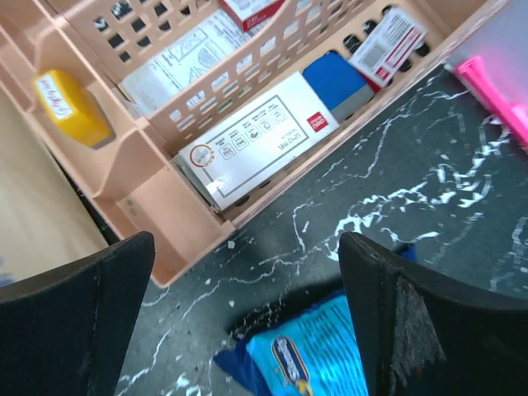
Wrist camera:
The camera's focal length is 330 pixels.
1. how far sideways is the peach file rack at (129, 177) from the tool tip
9.2 cm to the left
2. How far is it, along the gripper's heading, from the fingertips to the peach file rack?
8.7 cm
